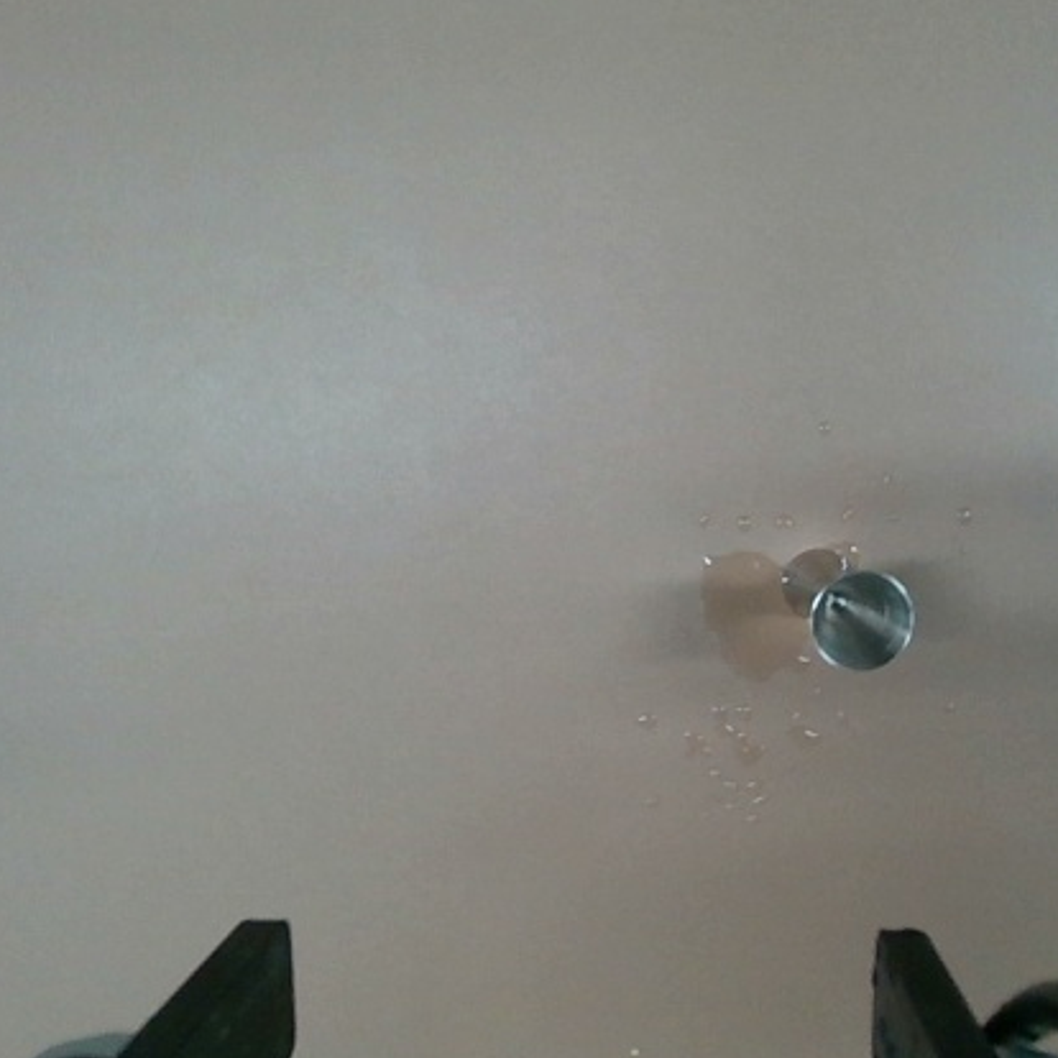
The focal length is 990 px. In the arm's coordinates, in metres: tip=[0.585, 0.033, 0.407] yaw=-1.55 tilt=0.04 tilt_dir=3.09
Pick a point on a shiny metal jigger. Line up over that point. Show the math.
Shiny metal jigger: pixel (862, 617)
Where the gripper would land: (631, 615)
Gap right in the image: about 0.110 m
Gap up in the image: about 0.014 m
Image right, in the arm's axes = (cos(yaw), sin(yaw)) = (cos(-1.55), sin(-1.55)) = (0.021, -1.000)
Image up, in the arm's axes = (-sin(yaw), cos(yaw)) = (1.000, 0.021)
Move = gap right * image right + gap up * image up = 0.110 * (0.021, -1.000) + 0.014 * (1.000, 0.021) = (0.016, -0.110) m
Goal = tip + move = (0.585, 0.033) + (0.016, -0.110) = (0.601, -0.077) m
Length of the move = sqrt(0.016^2 + (-0.110)^2) = 0.111 m
Already lined up (within 0.02 m)? 0.111 >= 0.02, so no
